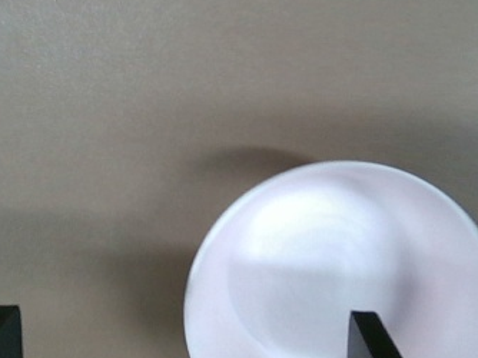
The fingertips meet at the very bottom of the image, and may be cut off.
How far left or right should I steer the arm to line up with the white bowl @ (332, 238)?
right by 6.0 cm
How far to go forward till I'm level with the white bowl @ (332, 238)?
around 8.2 cm
